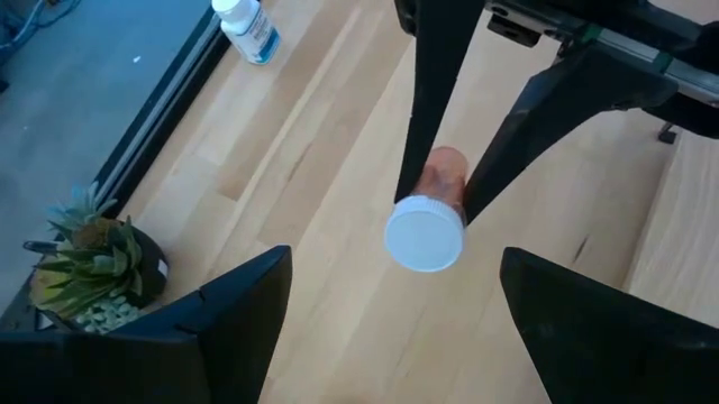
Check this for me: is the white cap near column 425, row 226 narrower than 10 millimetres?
nope
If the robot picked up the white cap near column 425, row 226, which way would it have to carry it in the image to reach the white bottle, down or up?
up
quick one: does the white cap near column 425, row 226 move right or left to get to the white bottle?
left
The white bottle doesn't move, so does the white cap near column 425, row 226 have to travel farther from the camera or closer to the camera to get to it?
farther
